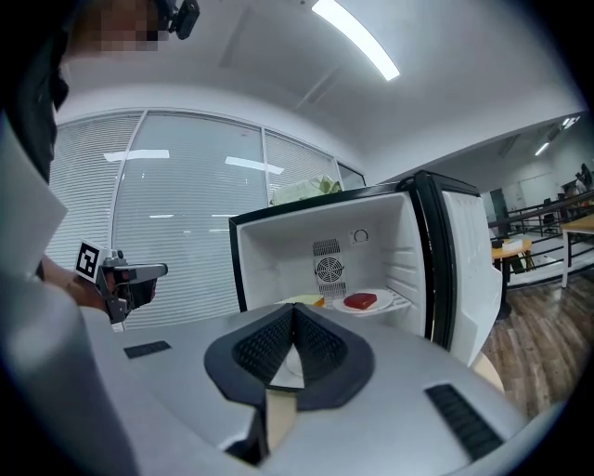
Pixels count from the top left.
If you stretched a string from the spot at pixel (184, 300) straight to the spot at pixel (422, 187), how long would it be?
112.4 cm
How far does the camera sit from the fan at (329, 270)?
45.7 cm
